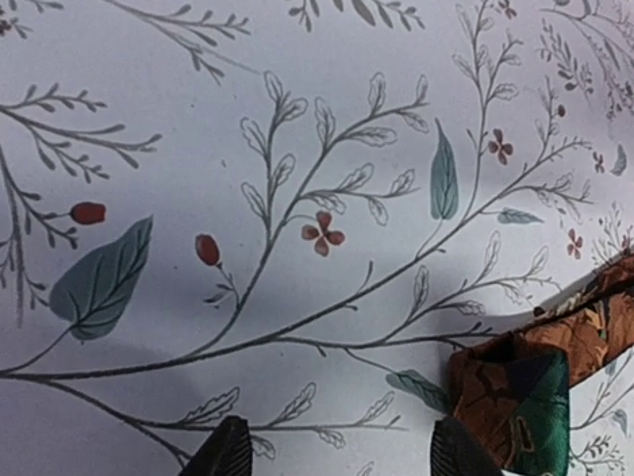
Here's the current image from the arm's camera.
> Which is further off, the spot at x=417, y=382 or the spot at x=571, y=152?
The spot at x=571, y=152.
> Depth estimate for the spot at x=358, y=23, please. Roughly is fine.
About 142 millimeters.
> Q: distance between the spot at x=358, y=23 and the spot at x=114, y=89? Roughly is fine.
About 83 millimeters.
